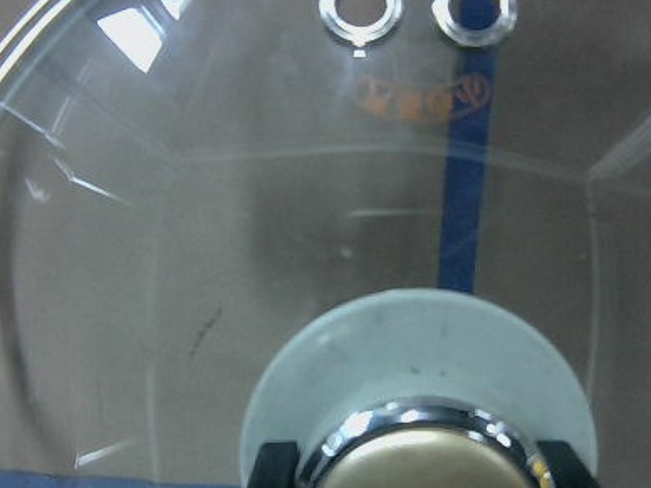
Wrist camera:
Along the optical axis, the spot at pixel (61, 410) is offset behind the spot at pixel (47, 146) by 3 cm.
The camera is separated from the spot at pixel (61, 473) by 23 cm.
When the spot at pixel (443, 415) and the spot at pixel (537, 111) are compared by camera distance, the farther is the spot at pixel (537, 111).
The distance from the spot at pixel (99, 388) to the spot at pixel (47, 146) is 7 cm.
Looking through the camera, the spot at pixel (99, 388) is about 22 cm away.
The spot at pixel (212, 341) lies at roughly 21 cm from the camera.
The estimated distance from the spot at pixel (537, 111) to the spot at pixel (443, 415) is 10 cm.
